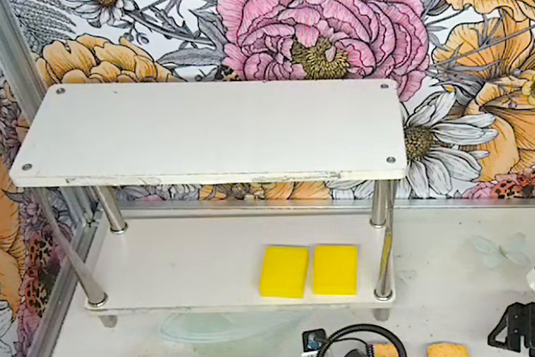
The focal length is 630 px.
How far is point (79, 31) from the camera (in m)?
1.011
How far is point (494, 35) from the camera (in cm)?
102.1
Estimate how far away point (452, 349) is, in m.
0.997
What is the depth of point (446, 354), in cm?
99.1
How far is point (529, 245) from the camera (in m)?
1.193
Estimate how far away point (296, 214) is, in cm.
129.7
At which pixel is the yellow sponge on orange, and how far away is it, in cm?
(283, 267), 104.2 cm
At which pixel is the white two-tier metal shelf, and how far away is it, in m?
(151, 194), 1.281 m
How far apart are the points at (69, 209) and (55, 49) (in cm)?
33.2
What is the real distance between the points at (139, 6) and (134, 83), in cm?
14.4
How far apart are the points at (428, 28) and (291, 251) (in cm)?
42.5
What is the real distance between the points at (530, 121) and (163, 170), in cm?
67.2
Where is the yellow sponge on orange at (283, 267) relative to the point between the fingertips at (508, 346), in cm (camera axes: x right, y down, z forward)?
-35.3, -11.9, 8.6
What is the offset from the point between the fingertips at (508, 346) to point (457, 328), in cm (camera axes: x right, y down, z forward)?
-5.9, -1.4, 12.7
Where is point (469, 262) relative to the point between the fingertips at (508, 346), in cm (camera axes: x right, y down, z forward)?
-2.5, -12.7, 20.7
